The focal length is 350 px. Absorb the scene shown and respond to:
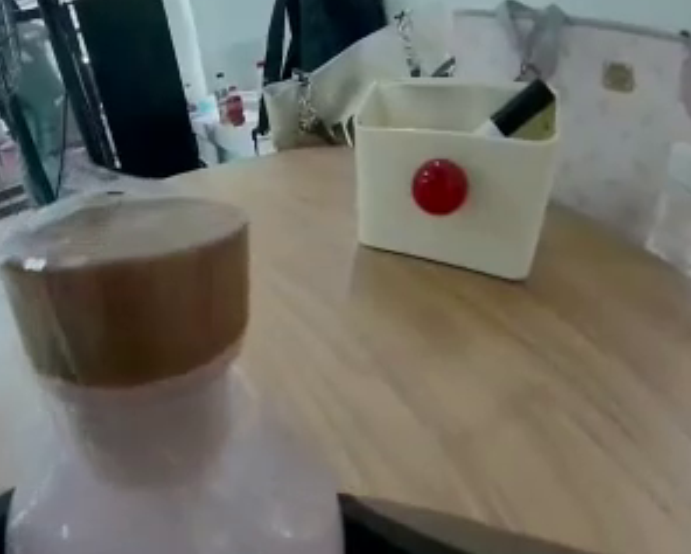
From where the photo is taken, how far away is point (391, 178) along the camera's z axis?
24.2 centimetres

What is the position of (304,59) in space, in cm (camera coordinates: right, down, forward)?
(-6.0, -51.6, 82.0)

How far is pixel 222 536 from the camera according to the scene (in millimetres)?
60

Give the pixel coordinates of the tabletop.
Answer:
(582, 419)

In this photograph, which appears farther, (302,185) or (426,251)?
(302,185)

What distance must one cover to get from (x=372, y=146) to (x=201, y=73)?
8.457ft

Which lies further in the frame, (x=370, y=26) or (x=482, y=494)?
(x=370, y=26)

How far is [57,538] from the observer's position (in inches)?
1.75

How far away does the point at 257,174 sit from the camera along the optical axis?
47.2cm

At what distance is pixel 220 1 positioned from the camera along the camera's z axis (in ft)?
5.120

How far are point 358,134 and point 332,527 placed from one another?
0.726 ft

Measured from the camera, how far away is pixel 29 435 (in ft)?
0.351

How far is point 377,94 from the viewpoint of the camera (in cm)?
26.1

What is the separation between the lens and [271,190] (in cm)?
40.5

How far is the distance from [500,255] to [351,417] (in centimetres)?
14.7

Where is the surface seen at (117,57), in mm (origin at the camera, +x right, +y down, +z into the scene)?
(-841, -981, 1187)

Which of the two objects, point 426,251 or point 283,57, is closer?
point 426,251

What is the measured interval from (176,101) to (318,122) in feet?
3.820
